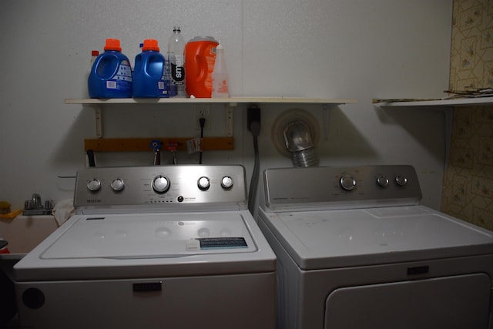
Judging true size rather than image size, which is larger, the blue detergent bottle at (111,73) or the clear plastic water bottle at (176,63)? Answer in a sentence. Between the blue detergent bottle at (111,73) and the clear plastic water bottle at (176,63), the physically larger object is the clear plastic water bottle.
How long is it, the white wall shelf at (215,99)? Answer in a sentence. The length of the white wall shelf at (215,99) is about 1.17 m.
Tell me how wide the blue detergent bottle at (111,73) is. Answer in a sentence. The estimated width of the blue detergent bottle at (111,73) is 0.16 m.
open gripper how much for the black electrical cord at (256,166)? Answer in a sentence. In reality, the black electrical cord at (256,166) is 0.03 m wide.
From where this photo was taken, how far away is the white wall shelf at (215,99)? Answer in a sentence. The distance between the lens and the white wall shelf at (215,99) is 1.83 m.
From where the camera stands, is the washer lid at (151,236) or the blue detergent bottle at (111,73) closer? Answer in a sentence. Of the two, the washer lid at (151,236) and the blue detergent bottle at (111,73), the one nearest the camera is the washer lid.
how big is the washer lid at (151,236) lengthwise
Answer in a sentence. The maximum extent of the washer lid at (151,236) is roughly 0.70 m.
